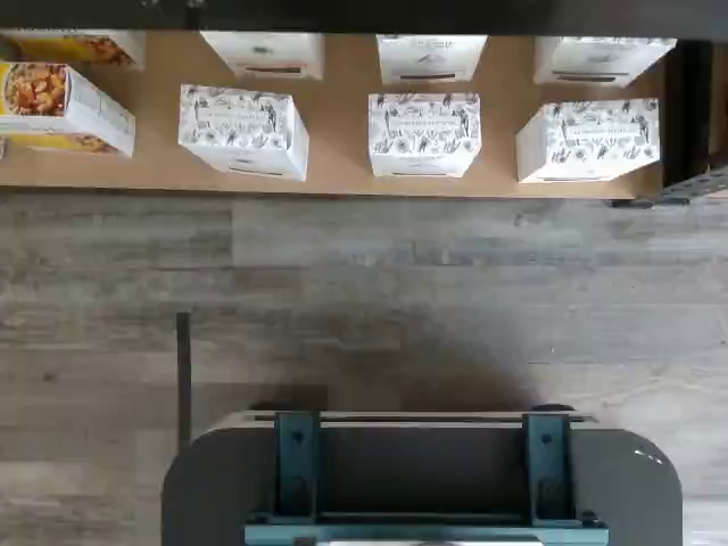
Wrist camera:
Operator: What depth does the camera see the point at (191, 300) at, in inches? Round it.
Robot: Approx. 39 inches.
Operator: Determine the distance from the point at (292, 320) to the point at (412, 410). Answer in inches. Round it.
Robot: Approx. 9 inches.
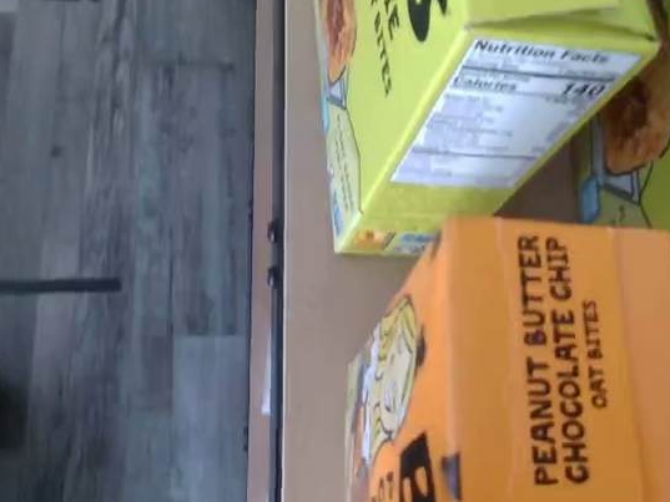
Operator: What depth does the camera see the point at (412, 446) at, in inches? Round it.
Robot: Approx. 6 inches.
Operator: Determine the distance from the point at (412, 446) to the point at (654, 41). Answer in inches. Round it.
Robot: Approx. 4 inches.
